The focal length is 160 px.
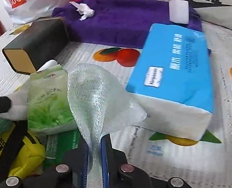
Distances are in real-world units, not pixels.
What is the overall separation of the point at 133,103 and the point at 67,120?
0.07 metres

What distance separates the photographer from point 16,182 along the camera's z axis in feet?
0.19

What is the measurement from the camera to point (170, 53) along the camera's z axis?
0.17 metres

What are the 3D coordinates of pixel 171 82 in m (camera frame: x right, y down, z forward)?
(0.053, -0.011, 0.145)

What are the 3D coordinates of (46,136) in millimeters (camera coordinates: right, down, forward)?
(-82, 52, 173)

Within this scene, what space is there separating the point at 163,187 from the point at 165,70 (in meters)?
0.12

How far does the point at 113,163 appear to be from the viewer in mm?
83

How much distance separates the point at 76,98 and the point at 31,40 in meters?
0.19

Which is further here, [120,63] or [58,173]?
[120,63]

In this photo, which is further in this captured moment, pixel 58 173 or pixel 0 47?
pixel 0 47

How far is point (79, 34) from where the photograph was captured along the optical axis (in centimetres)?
31.2

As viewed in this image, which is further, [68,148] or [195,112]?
[68,148]

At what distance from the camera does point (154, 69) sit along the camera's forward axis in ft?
0.52

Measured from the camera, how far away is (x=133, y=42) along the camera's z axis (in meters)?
0.28

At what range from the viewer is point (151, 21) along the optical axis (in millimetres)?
358

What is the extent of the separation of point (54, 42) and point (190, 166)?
11.69 inches

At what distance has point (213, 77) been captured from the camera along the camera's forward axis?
222 mm
